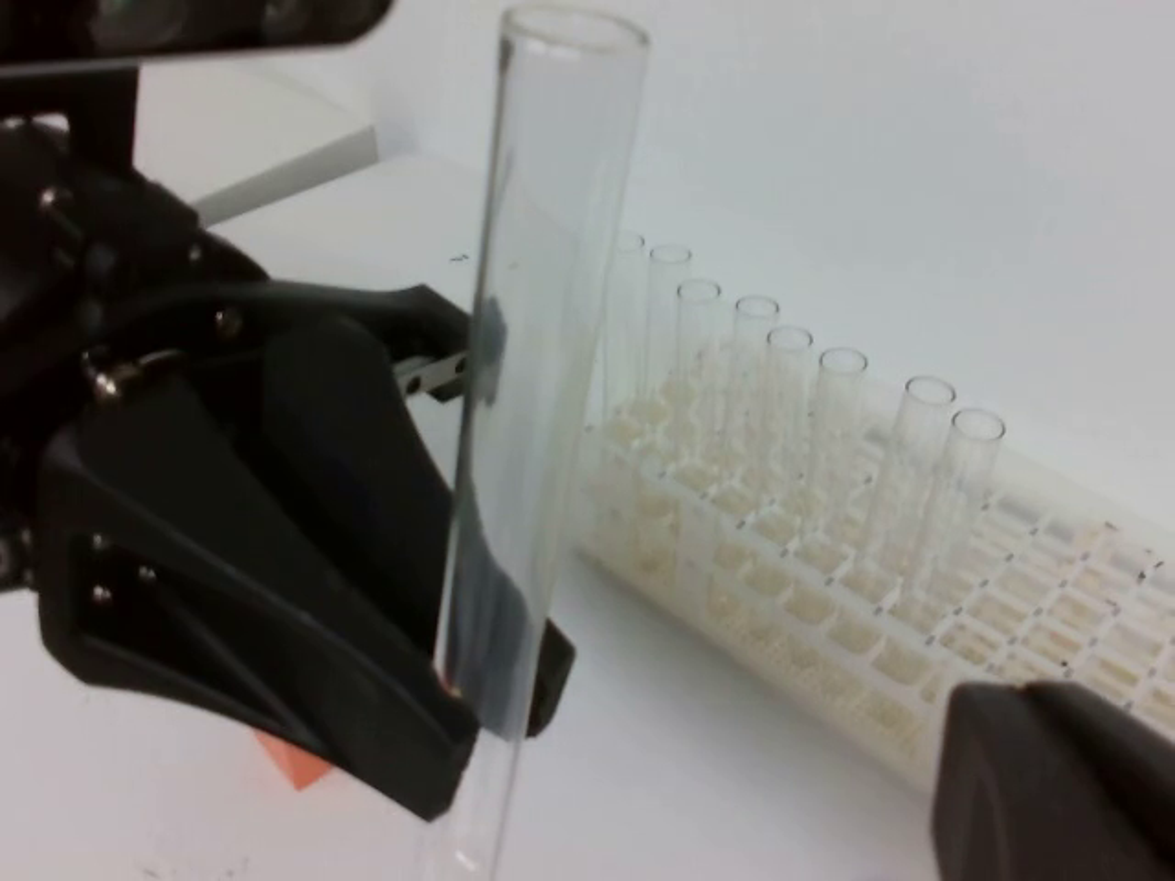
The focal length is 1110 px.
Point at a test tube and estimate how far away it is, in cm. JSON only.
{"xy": [841, 366], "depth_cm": 37.7}
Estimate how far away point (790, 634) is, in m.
0.413
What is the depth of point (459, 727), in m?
0.150
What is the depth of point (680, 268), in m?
0.417
